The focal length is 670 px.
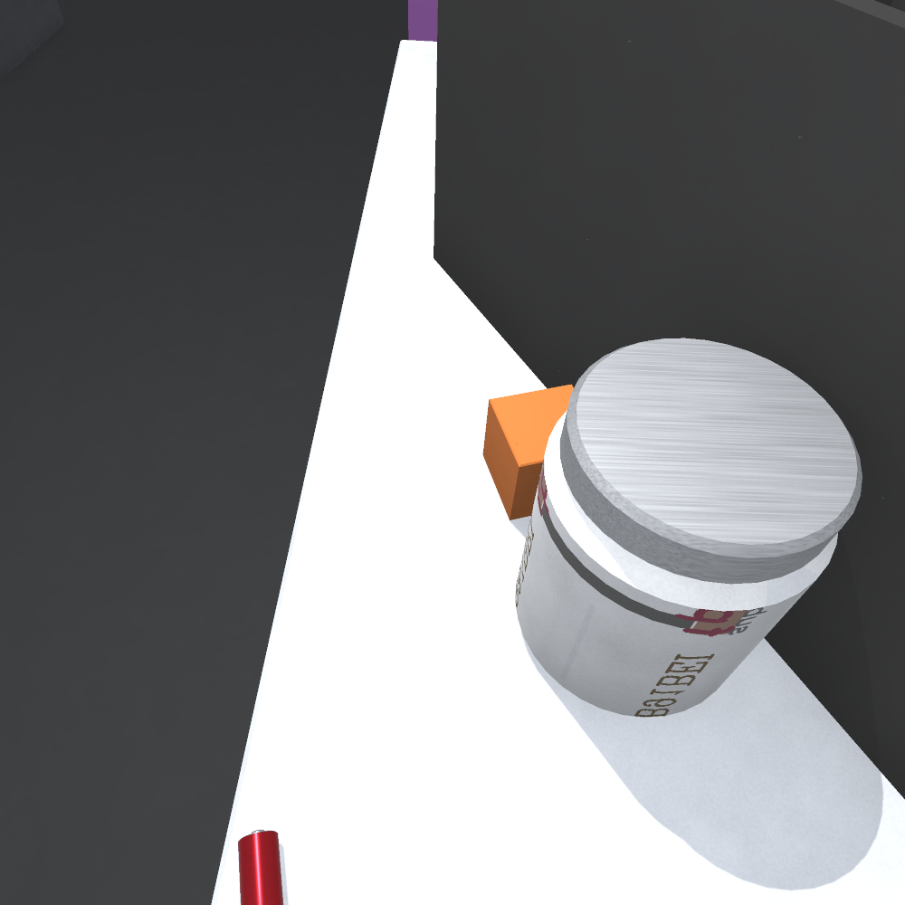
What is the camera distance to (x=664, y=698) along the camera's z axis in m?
0.19

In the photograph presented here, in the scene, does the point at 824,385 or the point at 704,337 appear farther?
the point at 704,337

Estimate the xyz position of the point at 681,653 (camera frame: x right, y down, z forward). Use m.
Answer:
(0.058, 0.051, 0.171)

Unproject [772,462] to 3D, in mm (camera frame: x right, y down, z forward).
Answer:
(74, 2, 155)

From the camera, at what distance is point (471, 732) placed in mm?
208

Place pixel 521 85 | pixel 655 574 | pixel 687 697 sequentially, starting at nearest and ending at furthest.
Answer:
pixel 655 574 → pixel 687 697 → pixel 521 85

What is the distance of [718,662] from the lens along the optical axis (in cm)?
17.8

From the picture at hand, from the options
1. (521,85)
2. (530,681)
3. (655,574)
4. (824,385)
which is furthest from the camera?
(521,85)

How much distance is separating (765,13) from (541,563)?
144 millimetres

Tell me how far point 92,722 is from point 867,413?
3.663 feet

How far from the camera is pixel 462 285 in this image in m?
0.35

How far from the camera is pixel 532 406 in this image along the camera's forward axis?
0.824ft

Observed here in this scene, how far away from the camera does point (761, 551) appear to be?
0.462ft

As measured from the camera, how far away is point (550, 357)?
11.55 inches

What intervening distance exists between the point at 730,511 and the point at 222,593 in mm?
1108

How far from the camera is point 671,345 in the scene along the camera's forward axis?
0.592 ft

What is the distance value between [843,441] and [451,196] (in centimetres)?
22.4

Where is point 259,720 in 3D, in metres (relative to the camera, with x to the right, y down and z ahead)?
(-0.059, 0.083, 0.208)

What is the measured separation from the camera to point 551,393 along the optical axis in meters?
0.26

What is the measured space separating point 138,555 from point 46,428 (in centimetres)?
39.3

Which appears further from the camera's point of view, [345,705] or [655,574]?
[345,705]

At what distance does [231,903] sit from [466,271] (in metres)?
0.27
